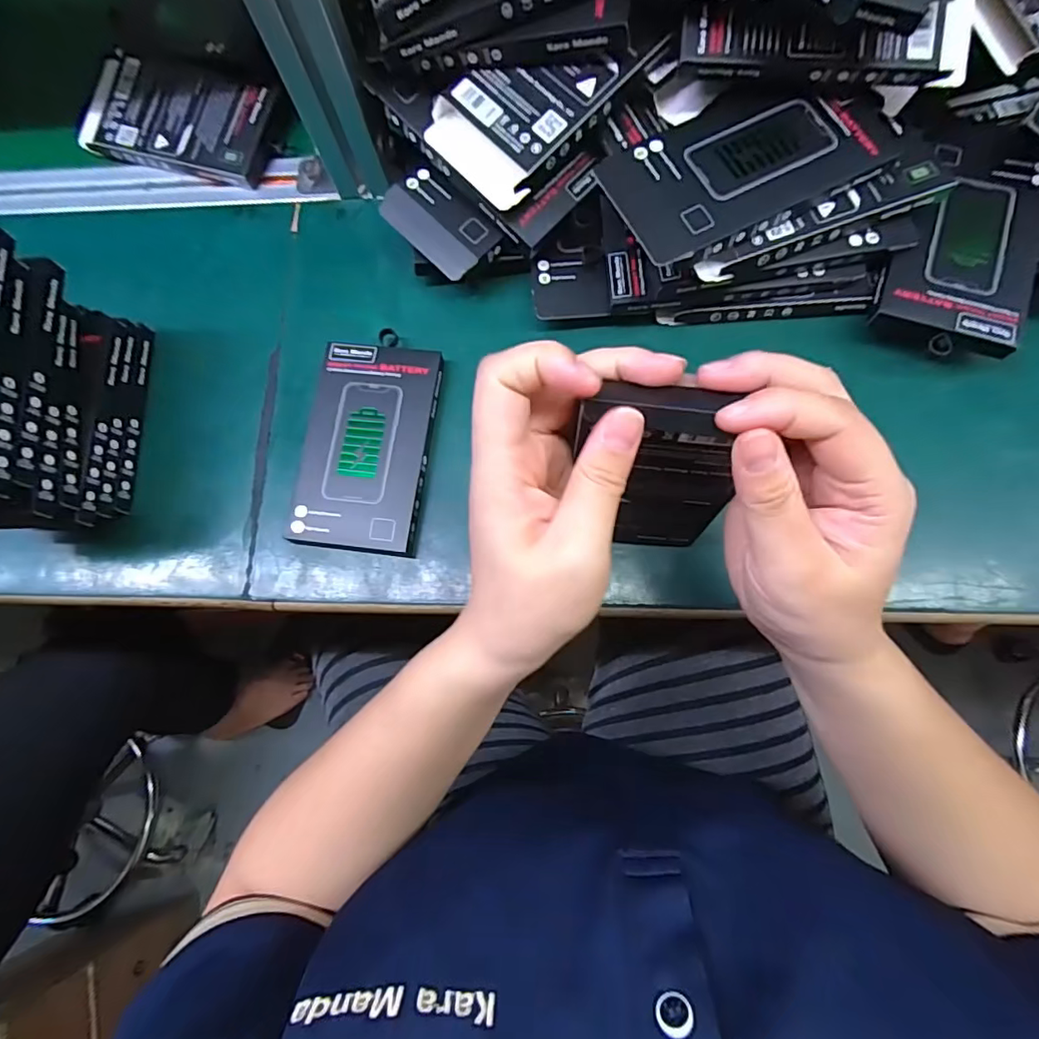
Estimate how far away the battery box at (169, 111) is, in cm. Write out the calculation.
Edges: (86, 108), (272, 147)
Real span ≈ 14.7 cm
Span in the image = √((272 − 86)² + (147 − 108)²) = 190 px
Focal length ≈ 530 px
Distance = focal length × real span ÷ span in the image = 530 × 14.7 ÷ 190 = 41.0 cm
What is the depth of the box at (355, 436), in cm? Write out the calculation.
Edges: (385, 340), (348, 549)
Real span ≈ 13.4 cm
Span in the image = √((385 − 348)² + (549 − 340)²) = 212 px
Distance = focal length × real span ÷ span in the image = 530 × 13.4 ÷ 212 = 33.5 cm
